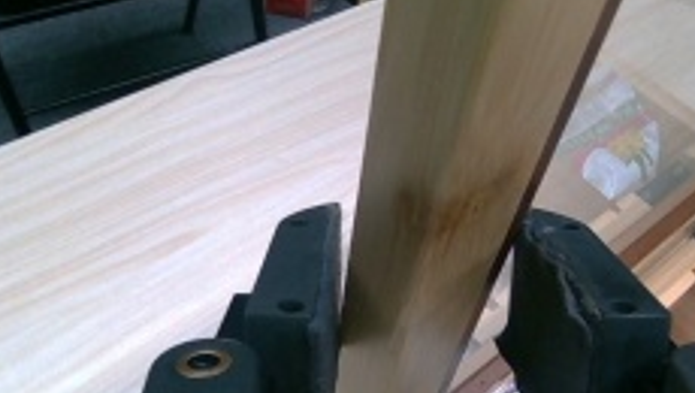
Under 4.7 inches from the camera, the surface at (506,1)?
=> Yes
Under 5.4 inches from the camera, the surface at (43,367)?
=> No
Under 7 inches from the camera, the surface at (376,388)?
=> Yes
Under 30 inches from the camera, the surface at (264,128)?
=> Yes
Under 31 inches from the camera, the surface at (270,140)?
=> Yes
